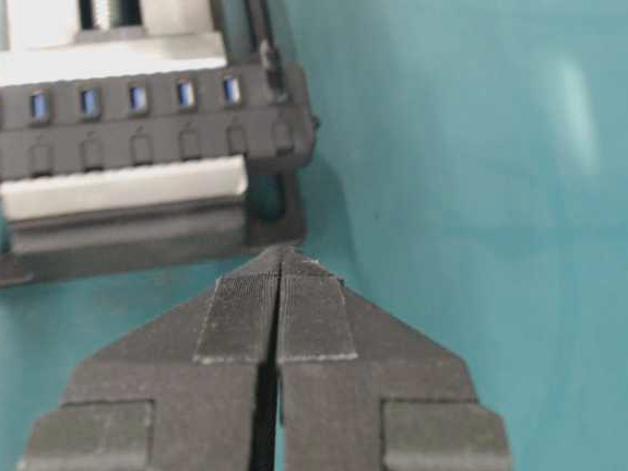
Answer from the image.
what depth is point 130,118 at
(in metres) ~0.306 metres.
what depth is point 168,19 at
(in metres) ~0.357 metres.
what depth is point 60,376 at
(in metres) ~0.320 metres.
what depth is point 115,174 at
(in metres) ~0.297 metres.
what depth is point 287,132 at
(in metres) ~0.315 metres.
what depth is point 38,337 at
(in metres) ~0.324 metres.
